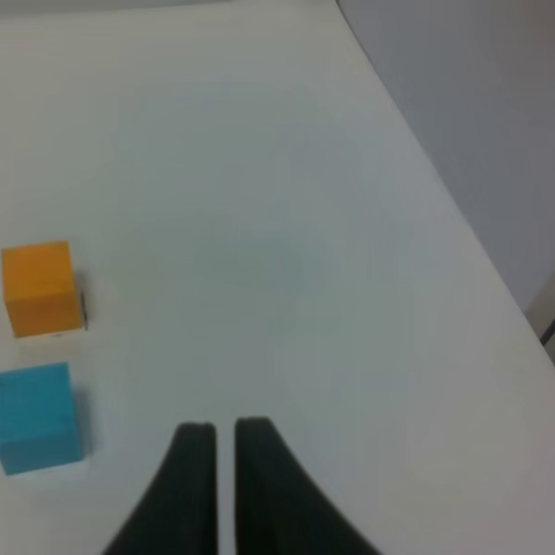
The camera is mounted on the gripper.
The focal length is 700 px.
Laterally, the blue cube located at column 35, row 424 lies away from the gripper tips by 3.1 inches left.
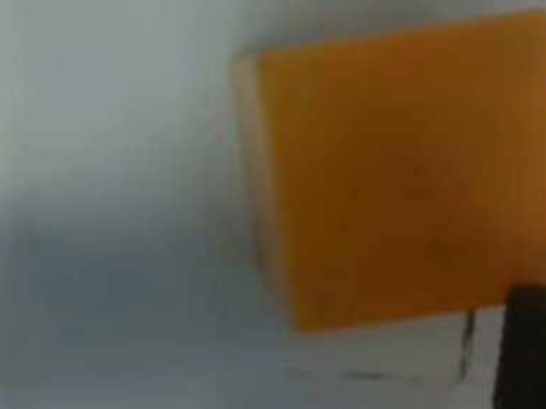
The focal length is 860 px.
Laterally, the orange block located at column 407, row 159 lies away from the gripper tips by 1.1 inches right.
